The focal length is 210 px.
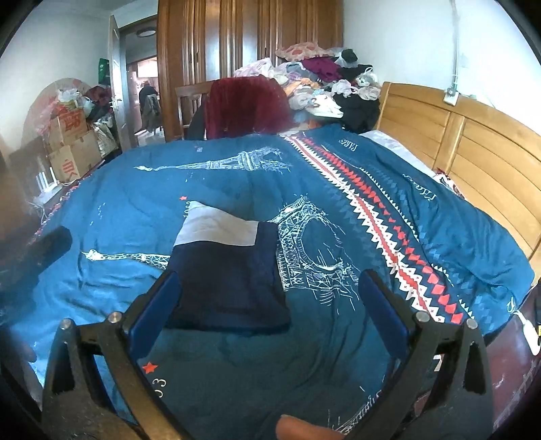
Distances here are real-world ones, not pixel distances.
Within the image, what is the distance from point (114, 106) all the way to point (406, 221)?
9.251 ft

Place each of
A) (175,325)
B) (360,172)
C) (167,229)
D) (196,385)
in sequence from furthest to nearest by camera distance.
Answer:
(360,172) > (167,229) > (175,325) > (196,385)

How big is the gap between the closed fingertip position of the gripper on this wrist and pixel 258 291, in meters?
0.292

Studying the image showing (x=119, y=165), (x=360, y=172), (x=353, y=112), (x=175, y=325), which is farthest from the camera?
(x=353, y=112)

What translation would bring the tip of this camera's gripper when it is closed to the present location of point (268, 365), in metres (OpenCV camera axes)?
(0.002, 0.223, 0.160)

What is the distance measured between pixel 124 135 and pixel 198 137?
4.508 feet

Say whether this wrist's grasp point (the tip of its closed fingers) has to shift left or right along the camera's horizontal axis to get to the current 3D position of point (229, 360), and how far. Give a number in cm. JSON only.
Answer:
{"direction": "left", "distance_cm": 6.6}

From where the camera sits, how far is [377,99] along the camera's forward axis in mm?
1234

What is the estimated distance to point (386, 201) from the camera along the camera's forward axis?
61.6 centimetres

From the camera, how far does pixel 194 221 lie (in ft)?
1.838

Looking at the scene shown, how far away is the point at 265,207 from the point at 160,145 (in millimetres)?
1051

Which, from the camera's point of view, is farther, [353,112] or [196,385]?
[353,112]

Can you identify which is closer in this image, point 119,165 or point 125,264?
point 125,264

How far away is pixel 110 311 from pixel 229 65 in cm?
226.9

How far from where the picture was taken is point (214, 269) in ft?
1.420

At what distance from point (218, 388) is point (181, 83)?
7.827 feet

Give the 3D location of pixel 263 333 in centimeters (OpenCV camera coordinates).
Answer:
(-0.6, 21.8, 33.7)

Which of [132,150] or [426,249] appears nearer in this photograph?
[426,249]

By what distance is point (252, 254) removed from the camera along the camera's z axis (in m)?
0.476

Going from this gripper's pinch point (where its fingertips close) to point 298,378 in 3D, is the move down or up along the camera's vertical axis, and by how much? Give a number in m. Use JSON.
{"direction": "down", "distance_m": 0.240}

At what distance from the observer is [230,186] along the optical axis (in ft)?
2.533

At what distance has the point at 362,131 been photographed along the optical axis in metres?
1.332

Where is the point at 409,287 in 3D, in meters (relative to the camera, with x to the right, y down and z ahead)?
(0.326, 0.164, 0.368)

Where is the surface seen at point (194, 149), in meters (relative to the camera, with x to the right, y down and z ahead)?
(-0.433, -0.394, 1.146)

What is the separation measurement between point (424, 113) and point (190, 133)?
1780mm

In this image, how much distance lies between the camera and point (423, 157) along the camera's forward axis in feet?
2.877

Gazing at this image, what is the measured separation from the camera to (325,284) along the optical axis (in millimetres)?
421
